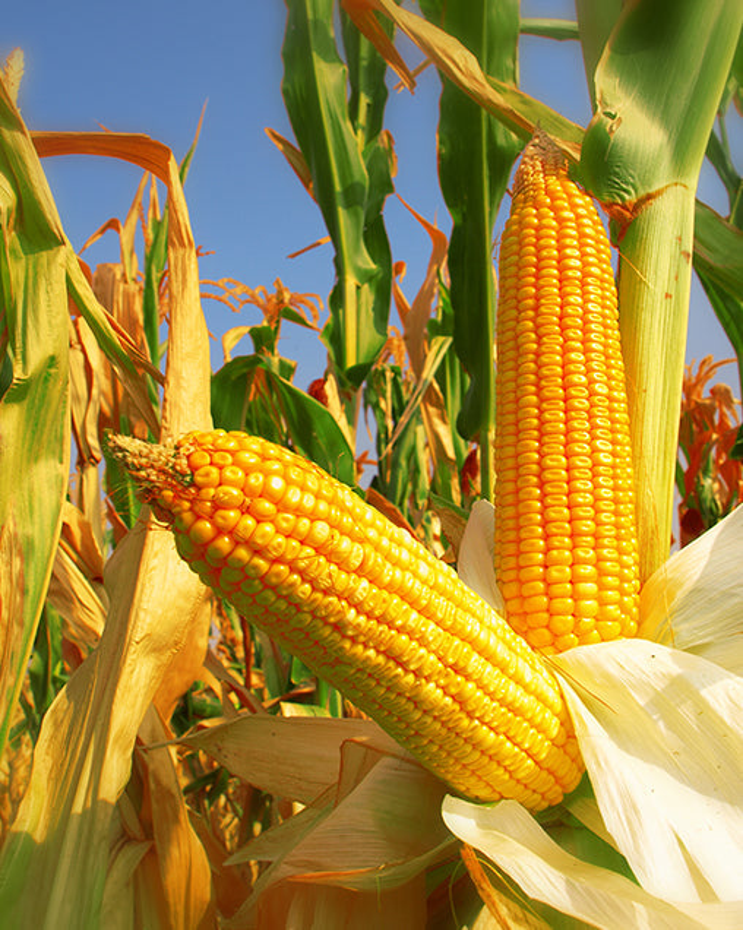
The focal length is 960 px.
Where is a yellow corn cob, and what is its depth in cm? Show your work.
Location: (562, 421)
Opposite edges: (549, 141), (571, 645)
Size in pixels = sqrt((571 - 549)**2 + (645 - 141)**2) = 504 px
Real size ~ 18.5 cm
Distance from the camera = focal length * real size / size in pixels = 960 * 18.5 / 504 = 35.2 cm
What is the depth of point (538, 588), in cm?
33.9
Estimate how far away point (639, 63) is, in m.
0.38
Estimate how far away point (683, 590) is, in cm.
34.3
